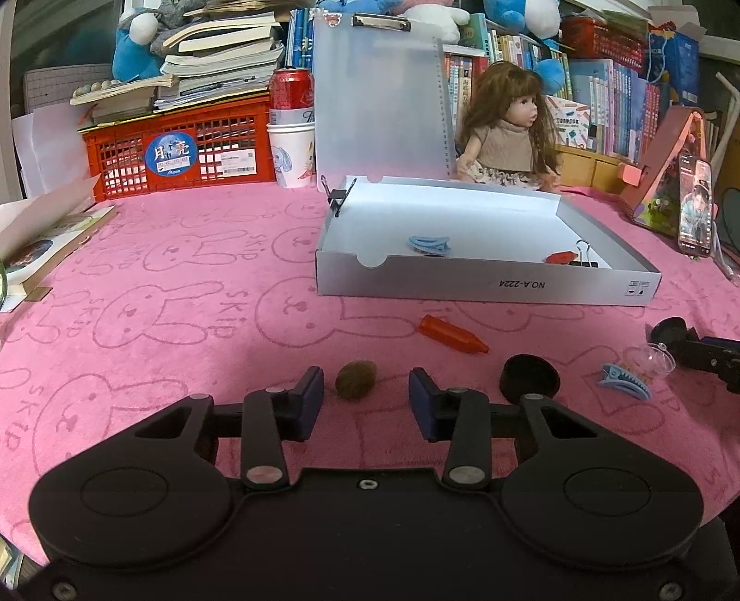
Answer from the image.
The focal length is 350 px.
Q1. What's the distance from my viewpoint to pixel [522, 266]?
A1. 22.6 centimeters.

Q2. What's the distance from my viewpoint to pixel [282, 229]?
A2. 34.9 centimeters.

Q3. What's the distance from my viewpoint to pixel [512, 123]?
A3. 47.4 centimeters.

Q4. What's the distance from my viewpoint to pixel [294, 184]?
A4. 49.8 centimeters.

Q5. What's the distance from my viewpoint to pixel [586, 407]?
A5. 16.0 centimeters.

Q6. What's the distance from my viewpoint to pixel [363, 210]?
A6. 38.9 centimeters.

